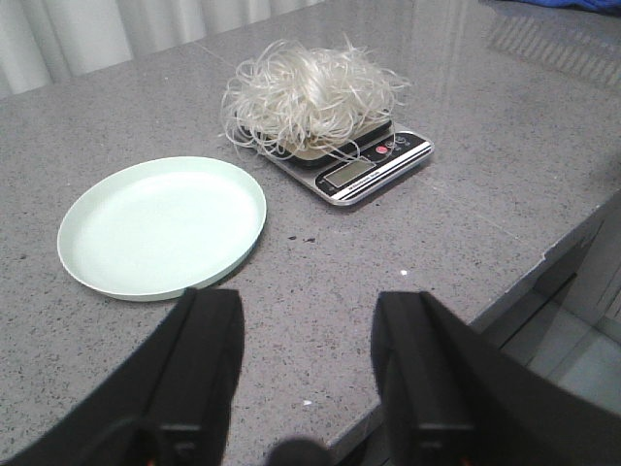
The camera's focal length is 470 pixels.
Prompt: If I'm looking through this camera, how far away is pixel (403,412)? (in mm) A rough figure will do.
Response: approx. 86 mm

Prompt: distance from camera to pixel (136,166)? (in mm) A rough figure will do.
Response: approx. 491 mm

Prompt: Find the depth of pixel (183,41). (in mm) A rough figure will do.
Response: approx. 792 mm

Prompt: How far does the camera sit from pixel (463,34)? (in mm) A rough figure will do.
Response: approx. 787 mm

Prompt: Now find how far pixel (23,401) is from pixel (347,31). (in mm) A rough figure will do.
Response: approx. 702 mm

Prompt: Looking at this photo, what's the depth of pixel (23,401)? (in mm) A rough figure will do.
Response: approx. 325 mm

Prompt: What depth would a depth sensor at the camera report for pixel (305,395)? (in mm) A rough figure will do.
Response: approx. 323 mm

